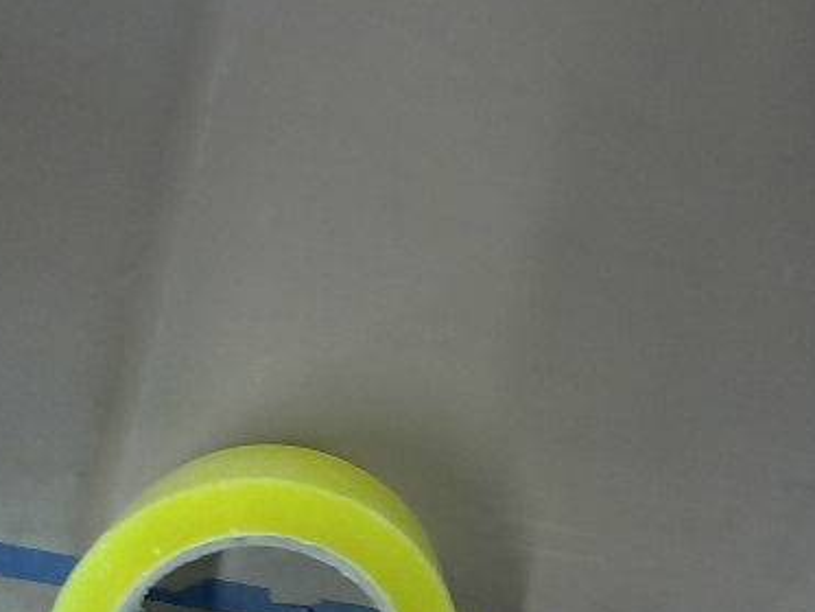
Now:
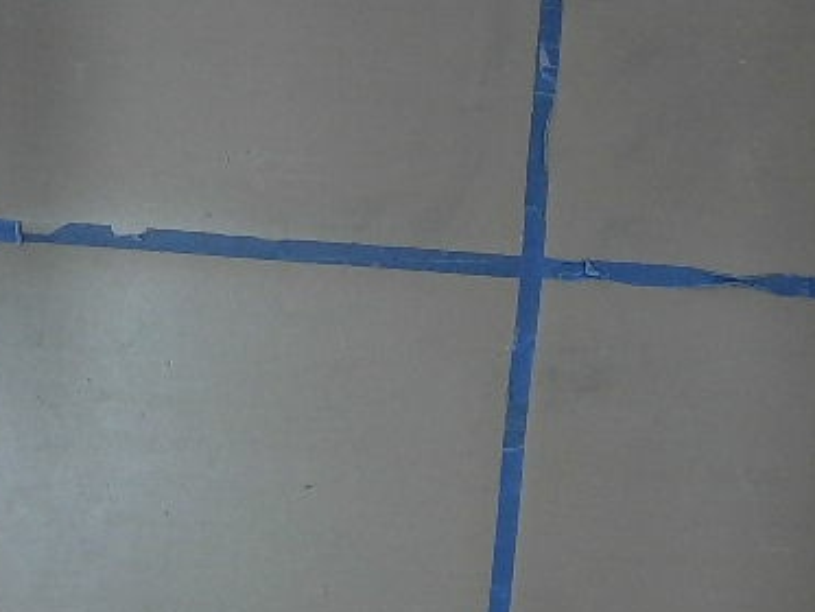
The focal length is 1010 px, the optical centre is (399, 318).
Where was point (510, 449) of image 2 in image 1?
out of view
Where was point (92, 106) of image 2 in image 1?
[273, 417]
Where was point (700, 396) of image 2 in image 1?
out of view
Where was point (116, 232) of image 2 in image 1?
[279, 599]
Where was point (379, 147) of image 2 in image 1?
[669, 524]
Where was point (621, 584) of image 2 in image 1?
out of view
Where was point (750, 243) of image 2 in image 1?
out of view
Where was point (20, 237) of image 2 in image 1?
hidden
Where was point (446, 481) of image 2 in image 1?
out of view
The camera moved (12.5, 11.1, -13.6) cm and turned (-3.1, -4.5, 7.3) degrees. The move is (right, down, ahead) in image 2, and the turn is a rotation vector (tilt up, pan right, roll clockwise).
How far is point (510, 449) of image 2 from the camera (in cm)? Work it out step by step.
Same point in image 1: out of view, so can't triangulate
Depth ≈ 46.3 cm
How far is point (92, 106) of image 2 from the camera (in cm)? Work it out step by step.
Same point in image 1: (273, 417)
Lens distortion: small
Without the rotation = (273, 417) rotated by (3.1, 4.5, -7.3) degrees = (363, 372)
Parallax in x = 363 − 92 = 271 px
Pixels from centre = 363 − 399 = -36 px
Depth = (focal length × move right − pixels from centre × move ahead) / parallax = (1010 × 12.5 − (-36) × (-13.6)) / 271 = (12625 − 489.6) / 271 = 12135.4 / 271 = 44.8 cm
